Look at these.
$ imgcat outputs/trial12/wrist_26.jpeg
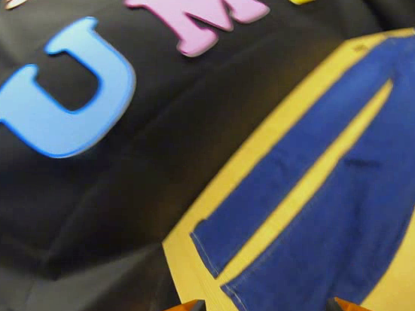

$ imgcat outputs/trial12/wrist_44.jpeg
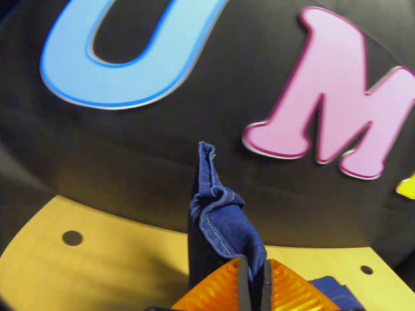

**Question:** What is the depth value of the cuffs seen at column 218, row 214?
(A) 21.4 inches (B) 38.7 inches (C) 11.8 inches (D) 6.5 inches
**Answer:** D

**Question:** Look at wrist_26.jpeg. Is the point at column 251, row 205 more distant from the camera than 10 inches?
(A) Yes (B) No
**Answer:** A

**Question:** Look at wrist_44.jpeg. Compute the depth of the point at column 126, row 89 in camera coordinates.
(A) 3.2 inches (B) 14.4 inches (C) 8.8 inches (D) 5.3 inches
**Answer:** B

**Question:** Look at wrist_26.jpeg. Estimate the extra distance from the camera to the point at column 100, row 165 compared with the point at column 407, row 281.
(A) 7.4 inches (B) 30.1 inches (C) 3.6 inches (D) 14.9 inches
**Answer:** D

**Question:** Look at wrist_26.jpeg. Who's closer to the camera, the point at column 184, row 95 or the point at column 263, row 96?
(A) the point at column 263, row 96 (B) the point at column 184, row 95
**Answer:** B

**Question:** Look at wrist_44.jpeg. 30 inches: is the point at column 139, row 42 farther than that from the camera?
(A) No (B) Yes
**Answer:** A

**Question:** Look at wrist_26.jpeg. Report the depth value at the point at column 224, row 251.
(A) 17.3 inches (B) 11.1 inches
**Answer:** A

